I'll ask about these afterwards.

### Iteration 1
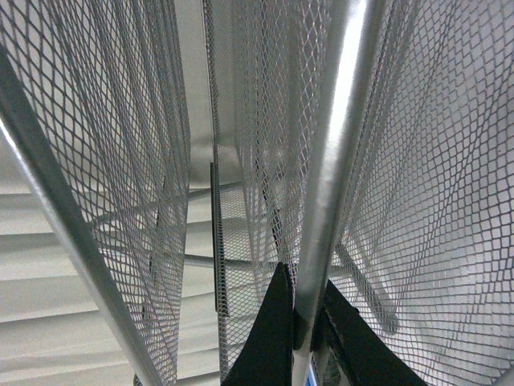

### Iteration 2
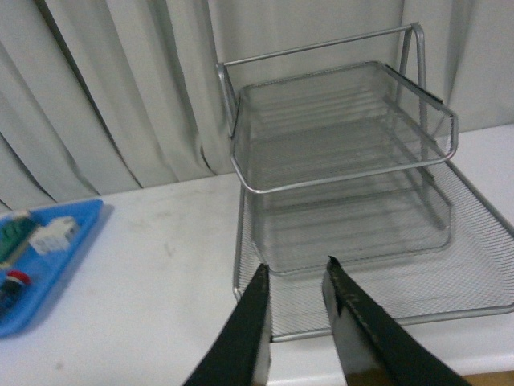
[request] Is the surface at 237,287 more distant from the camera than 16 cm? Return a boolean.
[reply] True
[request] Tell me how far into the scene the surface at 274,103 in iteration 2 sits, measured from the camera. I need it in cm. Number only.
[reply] 65.8
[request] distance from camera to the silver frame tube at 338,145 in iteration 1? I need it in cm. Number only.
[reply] 6.1
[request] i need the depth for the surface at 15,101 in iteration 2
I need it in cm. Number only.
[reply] 64.2
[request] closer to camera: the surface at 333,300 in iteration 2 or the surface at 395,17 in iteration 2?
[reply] surface at 333,300 in iteration 2
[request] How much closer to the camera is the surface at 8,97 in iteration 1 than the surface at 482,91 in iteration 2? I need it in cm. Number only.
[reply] 55.2
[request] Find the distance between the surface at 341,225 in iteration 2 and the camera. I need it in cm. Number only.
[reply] 52.7
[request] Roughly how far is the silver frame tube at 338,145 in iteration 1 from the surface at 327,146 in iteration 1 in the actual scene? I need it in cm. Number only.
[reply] 0.2
